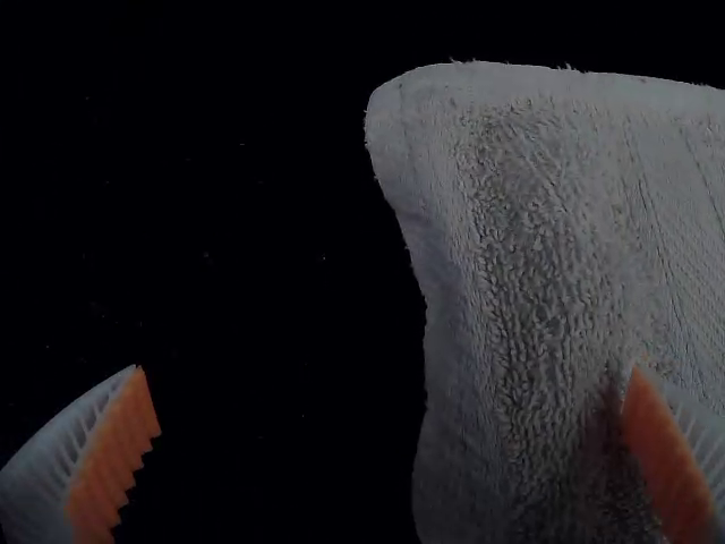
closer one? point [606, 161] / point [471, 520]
Point [471, 520].
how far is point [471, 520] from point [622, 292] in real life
5.5 centimeters.
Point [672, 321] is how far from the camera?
12.2 centimeters.
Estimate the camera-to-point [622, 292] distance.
12.2 centimeters.
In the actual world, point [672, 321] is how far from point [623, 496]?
3.9 centimeters.
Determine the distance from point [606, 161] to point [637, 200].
1.1 centimeters.
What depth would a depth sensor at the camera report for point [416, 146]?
12.6 centimeters.
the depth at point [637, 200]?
12.9 centimeters.
